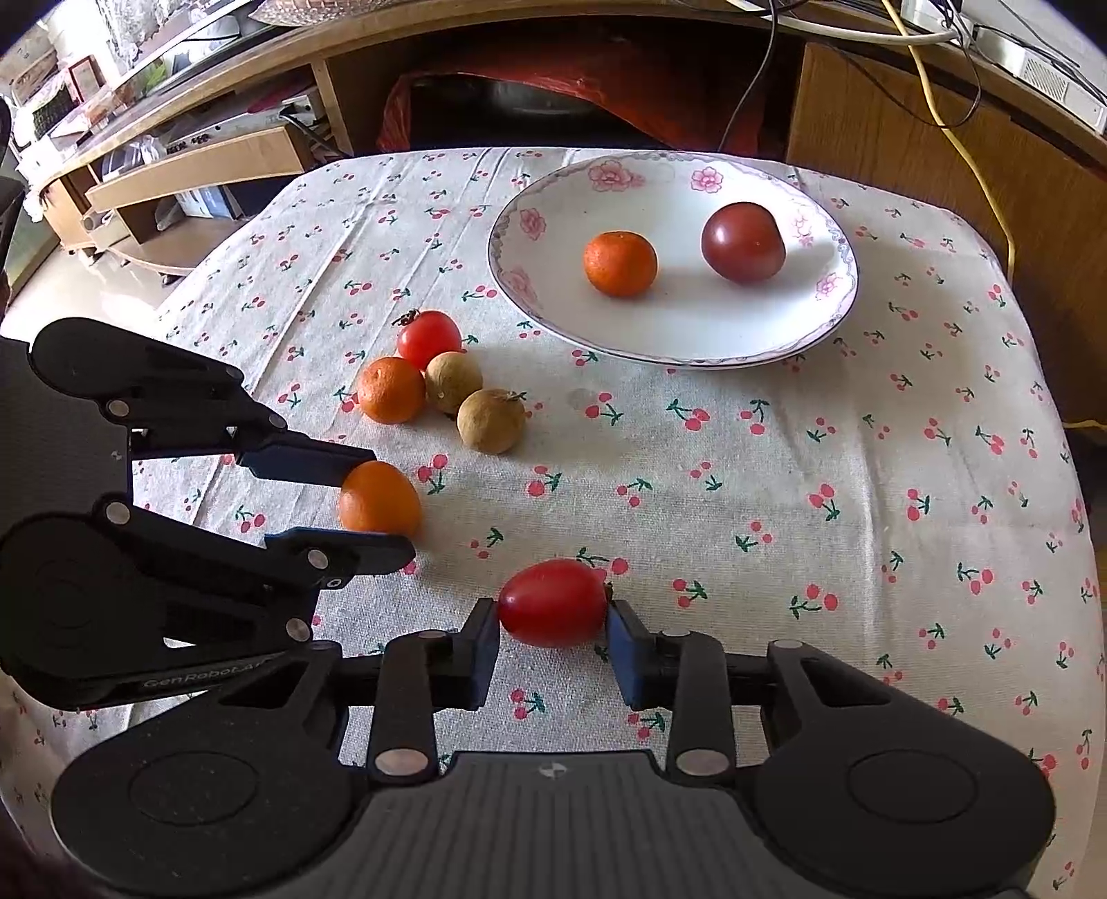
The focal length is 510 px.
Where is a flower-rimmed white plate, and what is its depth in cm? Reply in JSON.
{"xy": [693, 319], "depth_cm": 21.9}
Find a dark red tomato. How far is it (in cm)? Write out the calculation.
Location: (555, 604)
Edge pixels: (552, 559), (552, 646)
Apparent size = 646 - 559 = 87 px
Actual size ≈ 2.5 cm
Distance from the camera = focal length · actual size / apparent size = 510 · 2.5 / 87 = 14.7 cm
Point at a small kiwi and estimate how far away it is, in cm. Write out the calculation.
Location: (490, 416)
Edge pixels: (458, 413), (523, 428)
Apparent size = √((523 - 458)² + (428 - 413)²) = 67 px
Actual size ≈ 2.6 cm
Distance from the camera = focal length · actual size / apparent size = 510 · 2.6 / 67 = 19.8 cm
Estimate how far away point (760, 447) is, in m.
0.193
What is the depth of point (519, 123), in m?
0.389
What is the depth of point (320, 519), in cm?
19.6
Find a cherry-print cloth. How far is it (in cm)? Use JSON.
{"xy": [874, 497], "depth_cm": 17.4}
